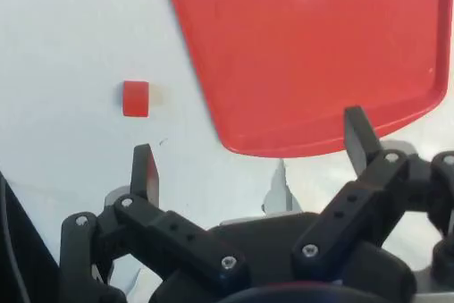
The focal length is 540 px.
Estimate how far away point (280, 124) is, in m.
0.661
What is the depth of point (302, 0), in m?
0.540
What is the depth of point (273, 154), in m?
0.667
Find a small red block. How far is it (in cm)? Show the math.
Pixel: (135, 98)
Endpoints: (135, 80), (135, 116)
Span in pixels = 116 - 80 = 36 px
Real span ~ 4.0 cm
Depth = focal length * real span / span in pixels = 540 * 4.0 / 36 = 60.0 cm
